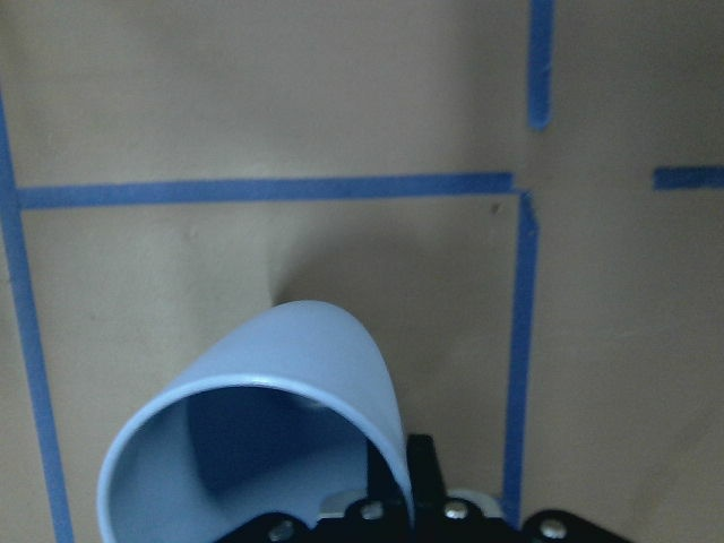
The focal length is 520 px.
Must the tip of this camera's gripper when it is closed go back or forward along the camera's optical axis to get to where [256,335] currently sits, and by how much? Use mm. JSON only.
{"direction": "forward", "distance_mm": 22}

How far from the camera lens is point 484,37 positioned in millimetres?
223

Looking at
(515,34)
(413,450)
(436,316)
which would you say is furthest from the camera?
(436,316)

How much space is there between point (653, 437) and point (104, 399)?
0.28 metres

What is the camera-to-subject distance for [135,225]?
0.24 metres

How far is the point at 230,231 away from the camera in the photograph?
0.24 meters

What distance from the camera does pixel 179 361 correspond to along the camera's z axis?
25.7 cm

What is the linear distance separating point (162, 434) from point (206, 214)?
10.7 cm

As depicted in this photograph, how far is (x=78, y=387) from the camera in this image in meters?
0.26

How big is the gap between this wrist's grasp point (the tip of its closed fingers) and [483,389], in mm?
110

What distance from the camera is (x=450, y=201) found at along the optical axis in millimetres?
239

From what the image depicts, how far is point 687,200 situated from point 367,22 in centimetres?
16.5

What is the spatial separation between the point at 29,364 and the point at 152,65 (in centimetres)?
15.7

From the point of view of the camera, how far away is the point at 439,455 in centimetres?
26.9

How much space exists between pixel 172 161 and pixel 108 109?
3.5cm

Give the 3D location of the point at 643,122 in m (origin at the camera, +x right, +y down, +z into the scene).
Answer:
(0.122, -0.065, 0.231)

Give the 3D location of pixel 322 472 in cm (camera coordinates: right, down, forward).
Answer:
(-1.7, 8.0, 20.7)

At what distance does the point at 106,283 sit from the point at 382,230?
13.3 cm

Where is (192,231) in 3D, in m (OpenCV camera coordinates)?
(-0.080, -0.018, 0.242)

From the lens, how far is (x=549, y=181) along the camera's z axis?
9.33 inches

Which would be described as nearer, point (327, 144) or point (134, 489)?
point (134, 489)

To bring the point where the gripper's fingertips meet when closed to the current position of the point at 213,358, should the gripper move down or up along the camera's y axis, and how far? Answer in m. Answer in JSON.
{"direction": "up", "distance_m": 0.031}

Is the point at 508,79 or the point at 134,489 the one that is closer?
the point at 134,489

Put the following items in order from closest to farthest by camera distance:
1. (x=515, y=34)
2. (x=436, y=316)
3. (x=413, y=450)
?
(x=413, y=450) → (x=515, y=34) → (x=436, y=316)

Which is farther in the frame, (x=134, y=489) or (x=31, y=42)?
(x=31, y=42)

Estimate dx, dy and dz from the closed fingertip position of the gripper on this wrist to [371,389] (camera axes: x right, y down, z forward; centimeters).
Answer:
(-1.0, -2.1, 0.3)

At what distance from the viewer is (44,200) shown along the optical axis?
23.9cm
